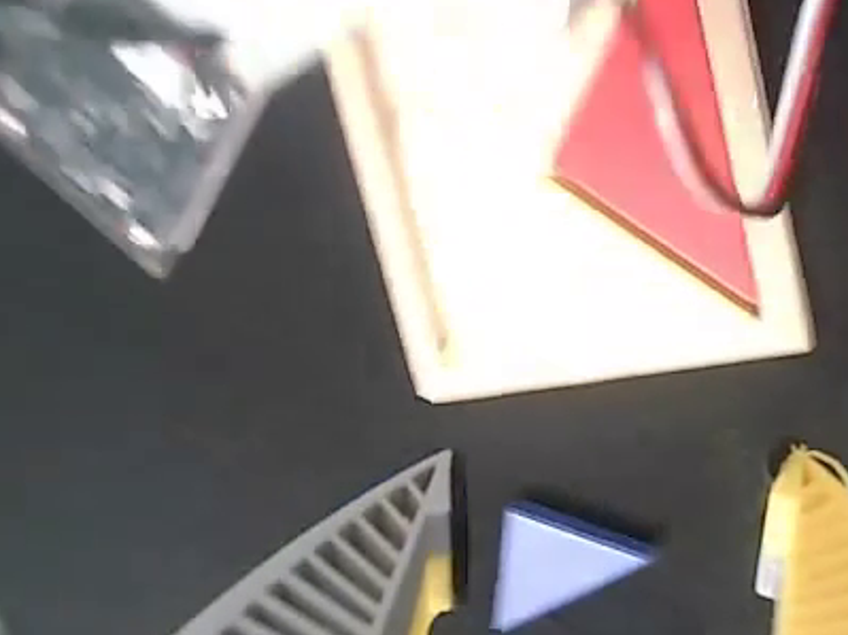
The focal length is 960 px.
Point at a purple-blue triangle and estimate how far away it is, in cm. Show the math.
Location: (557, 557)
Edge pixels: (533, 504), (578, 600)
Span in the image = sqrt((578 - 533)^2 + (600 - 504)^2) = 106 px
Physical span: about 3.5 cm
Depth = focal length * physical span / span in the image = 960 * 3.5 / 106 = 31.7 cm
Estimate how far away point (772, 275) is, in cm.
25.5
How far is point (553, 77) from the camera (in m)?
0.271
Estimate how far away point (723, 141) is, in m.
0.251
